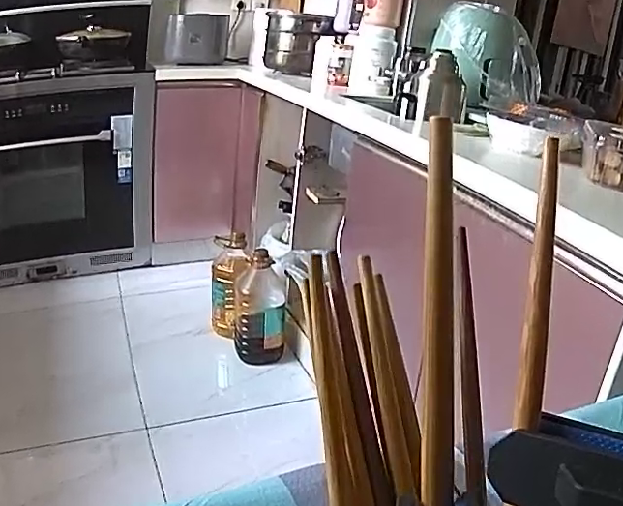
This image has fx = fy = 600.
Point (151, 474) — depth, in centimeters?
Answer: Its depth is about 132 cm.
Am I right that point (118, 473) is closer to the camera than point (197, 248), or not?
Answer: Yes.
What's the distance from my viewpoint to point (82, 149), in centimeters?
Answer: The camera is 209 cm from point (82, 149).
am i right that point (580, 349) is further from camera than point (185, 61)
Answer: No.
